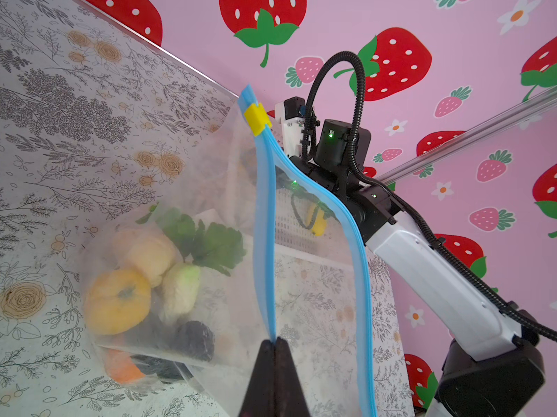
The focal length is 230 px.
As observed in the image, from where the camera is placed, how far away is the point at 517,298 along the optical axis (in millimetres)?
594

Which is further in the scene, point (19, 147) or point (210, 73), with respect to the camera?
point (210, 73)

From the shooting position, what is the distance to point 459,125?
29.63 inches

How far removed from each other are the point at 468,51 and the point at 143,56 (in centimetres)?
71.5

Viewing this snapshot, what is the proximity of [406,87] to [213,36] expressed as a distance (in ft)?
1.63

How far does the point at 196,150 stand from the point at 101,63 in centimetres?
20.6

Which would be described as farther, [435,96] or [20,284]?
[435,96]

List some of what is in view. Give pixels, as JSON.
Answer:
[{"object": "light-blue zipper", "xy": [262, 216]}]

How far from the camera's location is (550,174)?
0.61 meters

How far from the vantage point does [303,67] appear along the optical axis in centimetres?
58.6

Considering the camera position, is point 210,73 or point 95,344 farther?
point 210,73

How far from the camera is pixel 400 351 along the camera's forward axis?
68.9 cm

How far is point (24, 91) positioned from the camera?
337 millimetres

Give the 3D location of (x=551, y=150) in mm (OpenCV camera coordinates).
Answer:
(705, -140, 624)

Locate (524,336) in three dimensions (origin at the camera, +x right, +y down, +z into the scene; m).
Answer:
(0.290, 0.141, 0.274)

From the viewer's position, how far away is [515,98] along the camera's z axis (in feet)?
2.19

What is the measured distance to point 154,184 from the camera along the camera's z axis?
40.6cm

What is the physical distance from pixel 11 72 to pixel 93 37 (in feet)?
0.48
